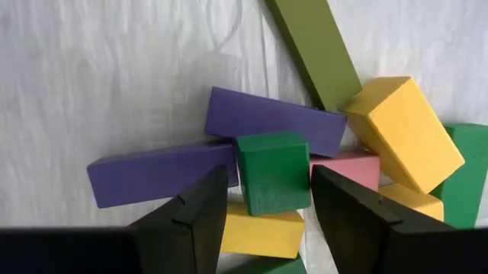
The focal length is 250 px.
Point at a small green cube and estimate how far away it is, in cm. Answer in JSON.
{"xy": [273, 157], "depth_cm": 10.4}
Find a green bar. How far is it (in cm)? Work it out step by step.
Pixel: (303, 18)
Edges: (292, 58), (340, 36)
Apparent span = sqrt((340 - 292)^2 + (58 - 36)^2) = 53 px
Physical span ≈ 2.7 cm
Distance = focal length * physical span / apparent span = 250 * 2.7 / 53 = 12.7 cm
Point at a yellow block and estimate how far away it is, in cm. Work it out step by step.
Pixel: (395, 124)
Edges: (367, 82), (440, 183)
Apparent span = sqrt((440 - 367)^2 + (183 - 82)^2) = 125 px
Physical span ≈ 6.8 cm
Distance = focal length * physical span / apparent span = 250 * 6.8 / 125 = 13.6 cm
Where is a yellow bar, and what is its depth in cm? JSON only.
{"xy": [422, 202], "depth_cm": 14.0}
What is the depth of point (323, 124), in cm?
13.8
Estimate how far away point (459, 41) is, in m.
0.152
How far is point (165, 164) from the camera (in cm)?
13.2
